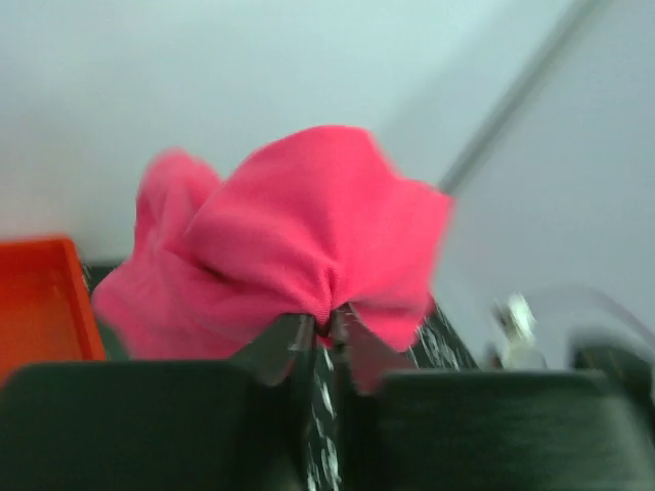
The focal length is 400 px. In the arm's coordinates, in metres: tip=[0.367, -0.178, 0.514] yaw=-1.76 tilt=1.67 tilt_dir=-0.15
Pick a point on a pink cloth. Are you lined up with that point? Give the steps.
Pink cloth: at (314, 227)
Going straight down, the gripper lands at: (323, 300)
Error right in the picture ≈ -0.016 m
Error up in the picture ≈ 0.001 m
Picture right, in the arm's axes = (cos(yaw), sin(yaw)) = (cos(-1.76), sin(-1.76)) = (-0.188, -0.982)
Picture up, in the arm's axes = (-sin(yaw), cos(yaw)) = (0.982, -0.188)
Move = error right × picture right + error up × picture up = -0.016 × (-0.188, -0.982) + 0.001 × (0.982, -0.188) = (0.004, 0.016) m
New position = tip + move = (0.367, -0.178) + (0.004, 0.016) = (0.371, -0.162) m
Length of the move = √(0.004² + 0.016²) = 0.016 m
Lined up (within 0.02 m)? 0.016 < 0.02, so yes
